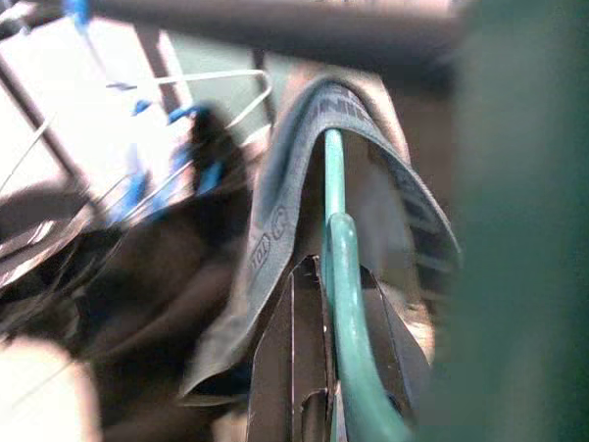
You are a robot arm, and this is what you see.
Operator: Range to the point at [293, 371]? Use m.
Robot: 0.063 metres
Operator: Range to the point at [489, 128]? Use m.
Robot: 0.060 metres
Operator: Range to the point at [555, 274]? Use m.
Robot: 0.055 metres
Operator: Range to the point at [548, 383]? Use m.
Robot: 0.055 metres
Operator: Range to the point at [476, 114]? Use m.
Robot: 0.061 metres
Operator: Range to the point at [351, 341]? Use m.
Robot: 0.067 metres
